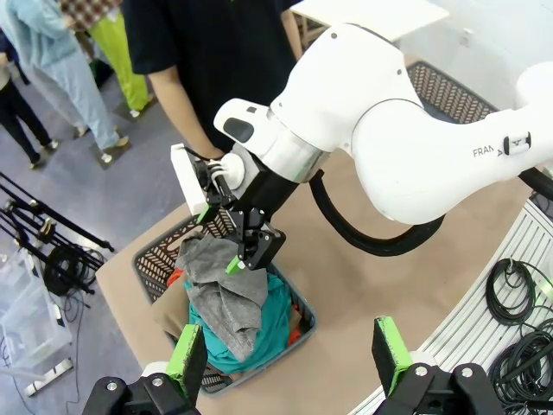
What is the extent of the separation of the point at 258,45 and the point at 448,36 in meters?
1.843

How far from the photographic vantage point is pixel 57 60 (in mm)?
1248

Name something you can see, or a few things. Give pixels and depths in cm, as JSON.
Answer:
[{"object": "grey garment", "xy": [226, 295], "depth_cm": 44.2}, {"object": "basket", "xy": [298, 341], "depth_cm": 46.5}]

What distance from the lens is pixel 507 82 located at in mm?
1565

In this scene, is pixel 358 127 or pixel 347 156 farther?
pixel 347 156

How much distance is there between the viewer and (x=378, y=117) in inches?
9.91

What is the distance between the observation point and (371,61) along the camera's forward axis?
24.0 centimetres

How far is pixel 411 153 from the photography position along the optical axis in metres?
0.235

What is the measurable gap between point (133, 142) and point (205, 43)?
1.772m

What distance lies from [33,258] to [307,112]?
2.258 meters

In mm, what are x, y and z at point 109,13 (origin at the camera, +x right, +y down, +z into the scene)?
(-1129, -1376, 1498)

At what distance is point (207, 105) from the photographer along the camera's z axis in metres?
0.735

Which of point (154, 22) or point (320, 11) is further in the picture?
point (320, 11)

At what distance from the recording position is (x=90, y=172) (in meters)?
2.027

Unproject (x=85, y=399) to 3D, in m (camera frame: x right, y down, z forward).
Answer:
(-1.110, 1.001, 1.318)

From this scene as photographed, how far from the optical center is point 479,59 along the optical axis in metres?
1.648

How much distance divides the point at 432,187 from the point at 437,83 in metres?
0.667

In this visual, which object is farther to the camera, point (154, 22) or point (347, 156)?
point (347, 156)
